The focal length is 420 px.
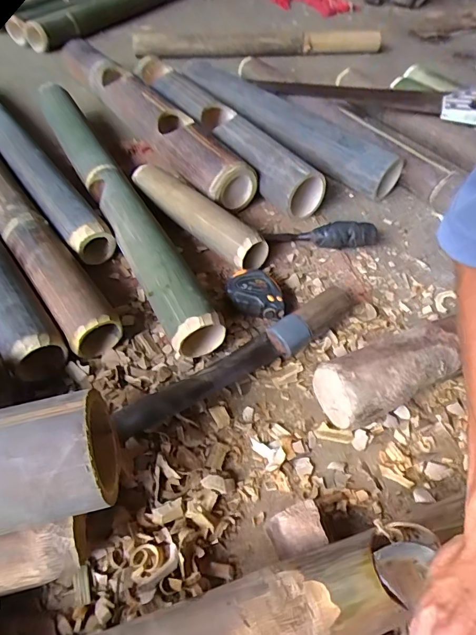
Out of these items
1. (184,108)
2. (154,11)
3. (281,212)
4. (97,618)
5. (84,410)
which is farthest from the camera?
(154,11)

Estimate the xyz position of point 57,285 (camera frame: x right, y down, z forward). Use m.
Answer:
(-0.201, -0.036, 0.468)

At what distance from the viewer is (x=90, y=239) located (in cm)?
53.2

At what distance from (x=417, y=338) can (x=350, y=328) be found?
0.095 metres

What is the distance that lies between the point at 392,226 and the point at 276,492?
448mm

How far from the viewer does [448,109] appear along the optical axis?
0.726 m

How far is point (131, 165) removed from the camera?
0.748 metres

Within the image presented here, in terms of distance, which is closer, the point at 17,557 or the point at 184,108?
the point at 17,557

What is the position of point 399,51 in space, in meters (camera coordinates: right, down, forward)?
(0.401, -0.661, 1.044)

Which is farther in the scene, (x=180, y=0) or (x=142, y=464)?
(x=180, y=0)

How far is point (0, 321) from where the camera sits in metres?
0.436

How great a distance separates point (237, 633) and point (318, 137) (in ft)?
2.230

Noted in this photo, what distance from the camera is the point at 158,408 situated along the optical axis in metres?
0.424

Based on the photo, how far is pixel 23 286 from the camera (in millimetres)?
471

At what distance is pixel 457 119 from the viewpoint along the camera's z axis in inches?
28.80

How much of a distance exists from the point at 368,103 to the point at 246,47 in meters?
0.424

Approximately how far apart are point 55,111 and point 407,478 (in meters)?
0.811

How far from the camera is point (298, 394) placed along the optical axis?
465 millimetres

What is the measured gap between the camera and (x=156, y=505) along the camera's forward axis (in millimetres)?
374

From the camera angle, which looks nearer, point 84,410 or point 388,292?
point 84,410

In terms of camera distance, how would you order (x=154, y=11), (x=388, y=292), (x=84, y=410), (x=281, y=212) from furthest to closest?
1. (x=154, y=11)
2. (x=281, y=212)
3. (x=388, y=292)
4. (x=84, y=410)

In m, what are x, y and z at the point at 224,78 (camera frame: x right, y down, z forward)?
(-0.026, -0.469, 0.824)

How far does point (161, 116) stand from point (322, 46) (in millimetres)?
567
